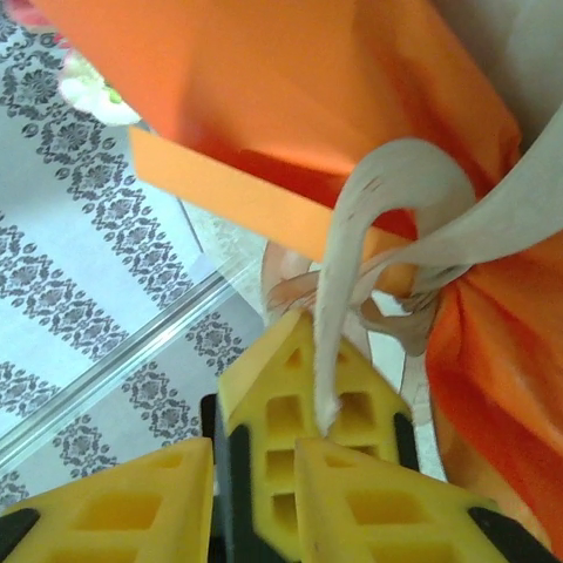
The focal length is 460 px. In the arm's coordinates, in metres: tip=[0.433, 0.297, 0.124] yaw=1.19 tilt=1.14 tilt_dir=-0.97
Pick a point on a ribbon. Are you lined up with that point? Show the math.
Ribbon: pixel (380, 194)
Spot straight below the gripper: (474, 267)
Gap right in the picture ~ -0.023 m
Gap up in the picture ~ 0.018 m
Picture right, in the arm's axes = (cos(yaw), sin(yaw)) = (cos(1.19), sin(1.19)) = (0.372, 0.928)
Picture up, in the arm's axes = (-sin(yaw), cos(yaw)) = (-0.928, 0.372)
Move = gap right * picture right + gap up * picture up = -0.023 * (0.372, 0.928) + 0.018 * (-0.928, 0.372) = (-0.025, -0.015) m
Target = tip + move = (0.433, 0.297) + (-0.025, -0.015) = (0.408, 0.282) m
Distance to move = sqrt((-0.025)**2 + (-0.015)**2) = 0.029 m
Lined up (within 0.02 m)? 0.029 >= 0.02, so no
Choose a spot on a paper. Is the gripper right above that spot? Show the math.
Paper: pixel (286, 82)
Spot straight below the gripper: (474, 267)
Gap right in the picture ~ -0.056 m
Gap up in the picture ~ 0.014 m
Picture right, in the arm's axes = (cos(yaw), sin(yaw)) = (cos(1.19), sin(1.19)) = (0.372, 0.928)
Picture up, in the arm's axes = (-sin(yaw), cos(yaw)) = (-0.928, 0.372)
Move = gap right * picture right + gap up * picture up = -0.056 * (0.372, 0.928) + 0.014 * (-0.928, 0.372) = (-0.034, -0.047) m
Target = tip + move = (0.433, 0.297) + (-0.034, -0.047) = (0.399, 0.250) m
Distance to move = sqrt((-0.034)**2 + (-0.047)**2) = 0.058 m
Lined up (within 0.02 m)? 0.058 >= 0.02, so no
